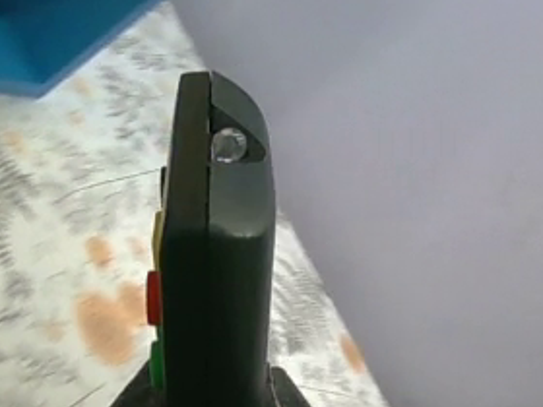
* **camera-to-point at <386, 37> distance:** 78.1 cm
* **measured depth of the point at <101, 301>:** 43.3 cm
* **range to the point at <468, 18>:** 75.4 cm
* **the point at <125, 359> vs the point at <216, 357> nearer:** The point at <216, 357>
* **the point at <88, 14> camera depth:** 46.0 cm
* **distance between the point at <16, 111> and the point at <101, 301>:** 12.7 cm
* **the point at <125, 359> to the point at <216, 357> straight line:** 34.7 cm
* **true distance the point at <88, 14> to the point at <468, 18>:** 42.0 cm
